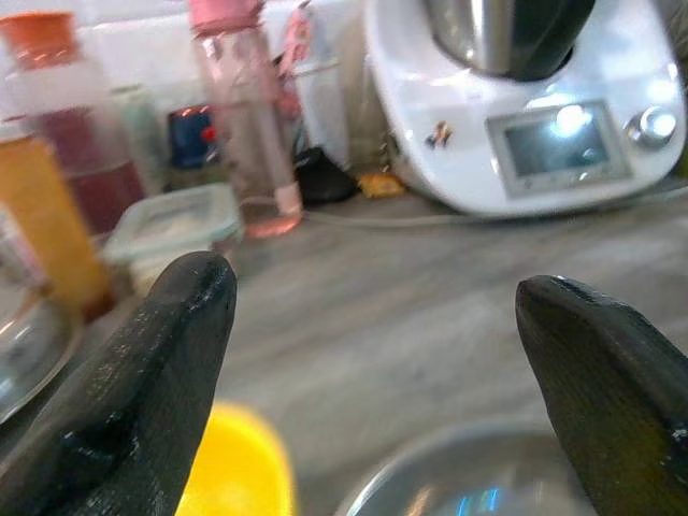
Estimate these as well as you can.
The Euclidean distance from the surface at (x=585, y=427) to the surface at (x=333, y=294) measures 28.0cm.
The range from the camera to the surface at (x=585, y=87) is 42.7cm.
Measured from the camera, the farther of the surface at (x=338, y=438) and the surface at (x=177, y=206) is the surface at (x=177, y=206).
Along the camera's viewing axis, the surface at (x=396, y=470) is 17.0cm out.
The distance between the camera and the surface at (x=18, y=199) comes out to 31.7cm.
The surface at (x=585, y=427) is at a depth of 7.6cm.
